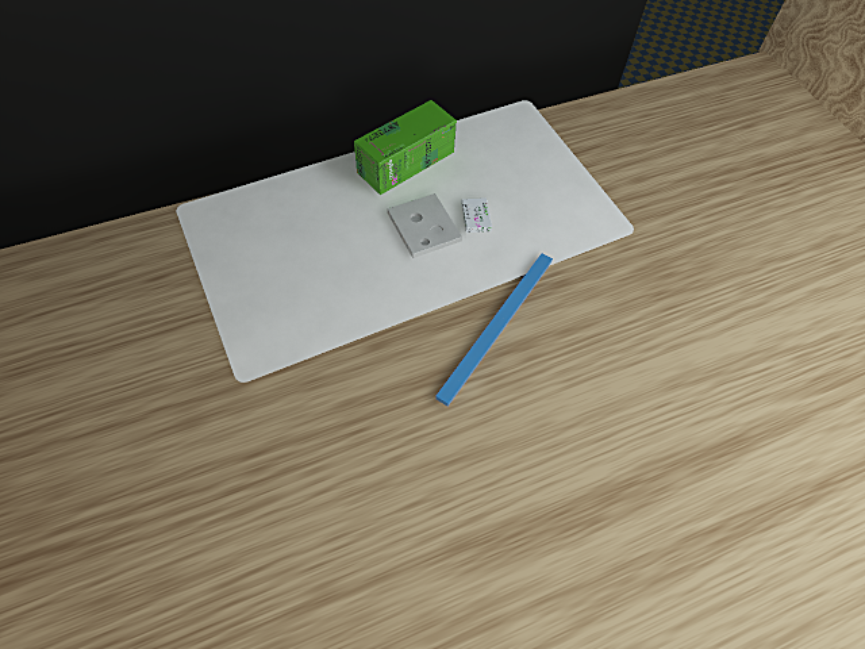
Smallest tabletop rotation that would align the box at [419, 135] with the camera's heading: 47°
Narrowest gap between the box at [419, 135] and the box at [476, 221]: 0.084 metres
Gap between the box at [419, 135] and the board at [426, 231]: 0.034 metres
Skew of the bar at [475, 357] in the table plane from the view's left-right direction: 56°
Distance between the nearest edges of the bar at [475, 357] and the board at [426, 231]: 0.101 metres
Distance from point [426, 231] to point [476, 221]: 0.072 metres
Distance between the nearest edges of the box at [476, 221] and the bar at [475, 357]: 0.077 metres
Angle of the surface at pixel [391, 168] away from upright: 0°
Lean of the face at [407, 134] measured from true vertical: 90°
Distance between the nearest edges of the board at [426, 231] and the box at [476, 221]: 0.011 metres
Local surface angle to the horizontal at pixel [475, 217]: 0°
